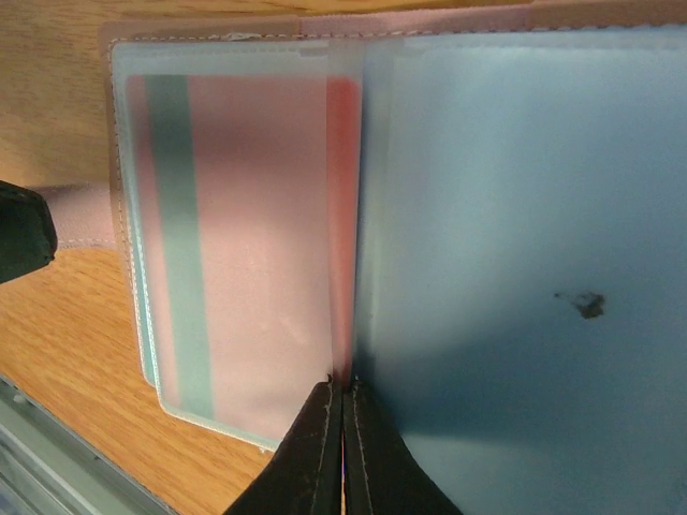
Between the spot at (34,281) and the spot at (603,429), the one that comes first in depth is the spot at (603,429).
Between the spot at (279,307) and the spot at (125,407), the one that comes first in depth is the spot at (279,307).
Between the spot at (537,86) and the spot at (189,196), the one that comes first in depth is the spot at (537,86).
